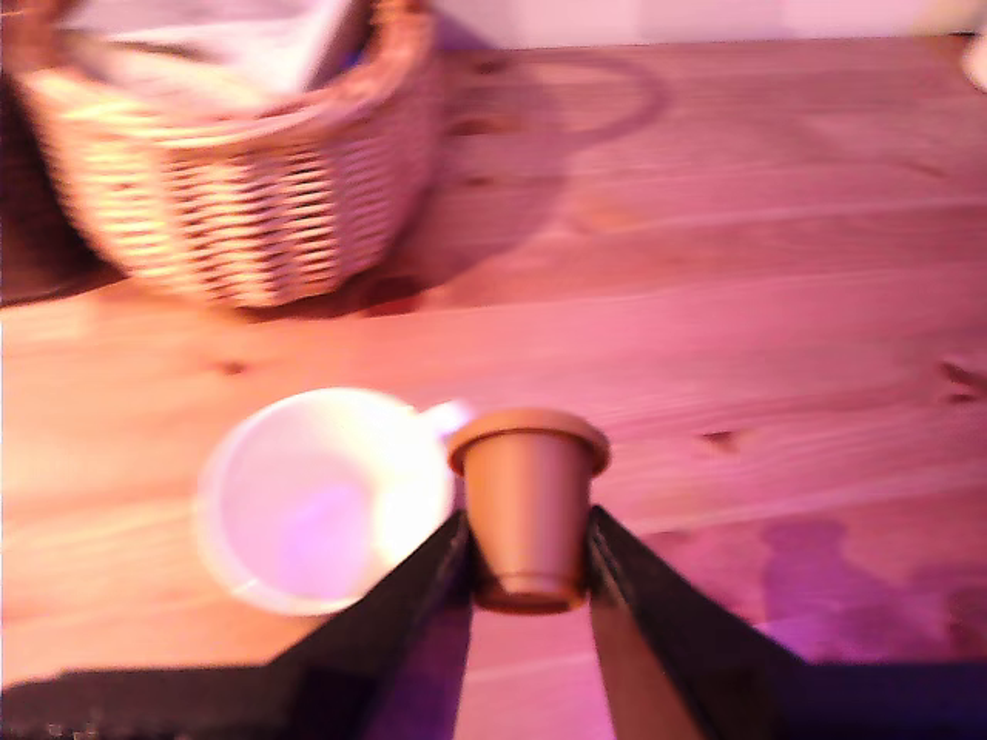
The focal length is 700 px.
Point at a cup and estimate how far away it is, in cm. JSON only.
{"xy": [315, 497], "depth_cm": 31.3}
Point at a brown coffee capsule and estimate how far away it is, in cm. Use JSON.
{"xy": [526, 500], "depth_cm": 11.5}
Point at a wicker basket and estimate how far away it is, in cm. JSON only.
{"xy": [233, 171], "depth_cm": 28.6}
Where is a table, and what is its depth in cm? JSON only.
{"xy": [771, 309], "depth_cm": 40.7}
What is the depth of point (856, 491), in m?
0.348
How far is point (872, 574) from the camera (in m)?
0.325
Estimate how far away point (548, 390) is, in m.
0.366
